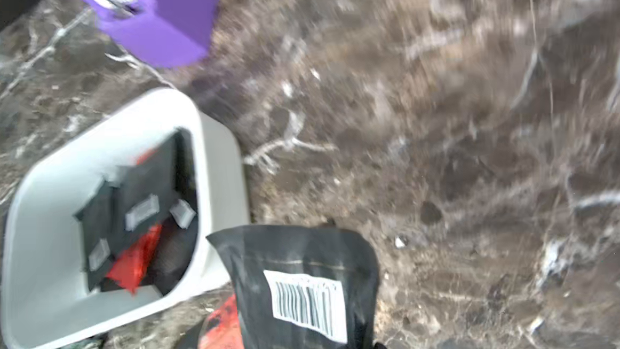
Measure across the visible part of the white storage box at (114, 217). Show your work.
True span ≈ 24.5 cm
Edge pixels: (3, 263), (241, 165)
Span in the image = √((241 − 3)² + (263 − 165)²) = 257 px
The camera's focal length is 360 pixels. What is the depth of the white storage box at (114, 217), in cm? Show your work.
Depth = focal length × true span / span in the image = 360 × 24.5 / 257 = 34.3 cm
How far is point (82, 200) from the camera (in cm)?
37.7
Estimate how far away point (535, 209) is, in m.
0.230
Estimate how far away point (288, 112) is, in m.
0.326
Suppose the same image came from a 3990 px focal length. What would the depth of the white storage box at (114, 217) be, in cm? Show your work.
Depth = focal length × true span / span in the image = 3990 × 24.5 / 257 = 380.4 cm
